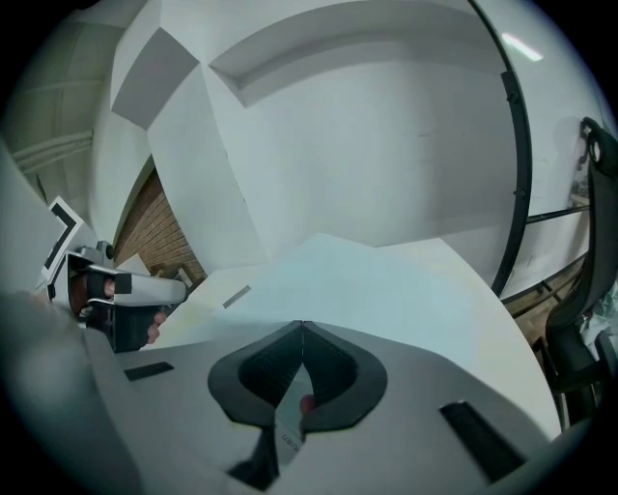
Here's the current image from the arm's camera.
depth order the spot at <407, 143> vs the spot at <399, 225> - farther	the spot at <399, 225>
the spot at <253, 254> distance from viewpoint	475 millimeters
deeper object, the spot at <377, 193> vs the spot at <413, 261>	the spot at <377, 193>
the spot at <415, 214> depth	462 millimeters
direct distance the spot at <273, 251>–the spot at <413, 261>	413 millimeters
Euclidean distance the spot at <399, 225> to the spot at <253, 254>	541 millimeters
the spot at <273, 251> depth (from camera)	497 millimeters
measured distance the spot at <415, 214> to the spot at <407, 143>	249 millimeters
